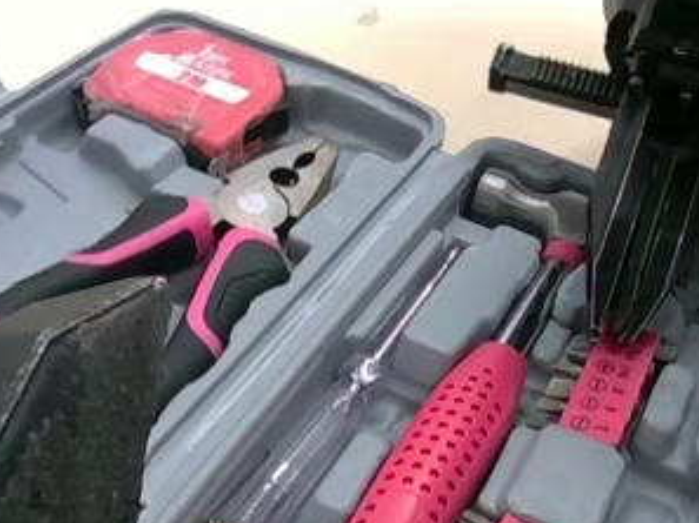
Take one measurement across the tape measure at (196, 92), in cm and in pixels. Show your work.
Physical size ~ 6.3 cm
Endpoints: (99, 63), (272, 116)
Size in pixels = sqrt((272 - 99)**2 + (116 - 63)**2) = 181 px
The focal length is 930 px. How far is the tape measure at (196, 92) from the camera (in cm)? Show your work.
Distance from the camera = focal length * physical size / size in pixels = 930 * 6.3 / 181 = 32.4 cm
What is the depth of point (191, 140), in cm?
30.4
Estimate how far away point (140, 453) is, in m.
0.090
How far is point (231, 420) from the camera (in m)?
0.229
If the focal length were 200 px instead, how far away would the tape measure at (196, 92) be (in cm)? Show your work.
Distance from the camera = focal length * physical size / size in pixels = 200 * 6.3 / 181 = 7.0 cm
